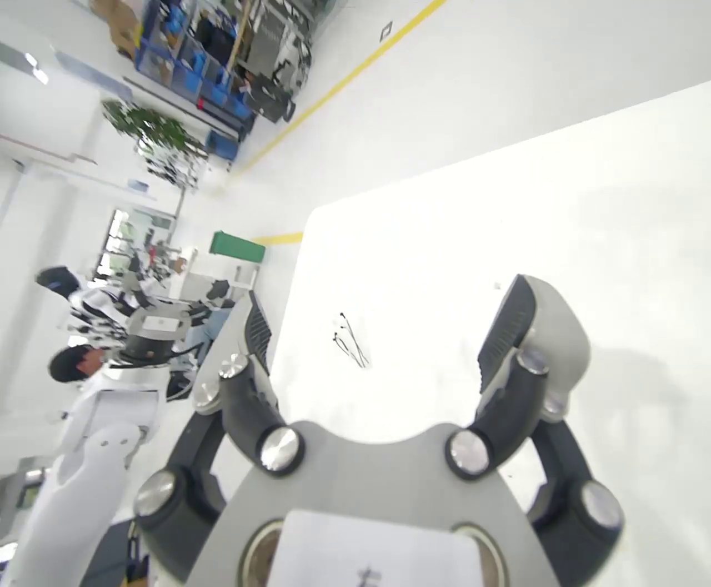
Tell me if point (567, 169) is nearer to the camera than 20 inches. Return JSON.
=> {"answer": true}
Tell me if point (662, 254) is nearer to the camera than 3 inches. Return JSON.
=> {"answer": false}
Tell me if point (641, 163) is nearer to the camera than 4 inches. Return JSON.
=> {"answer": false}
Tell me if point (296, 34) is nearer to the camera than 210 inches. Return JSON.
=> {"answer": true}
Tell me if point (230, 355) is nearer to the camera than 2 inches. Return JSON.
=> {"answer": false}
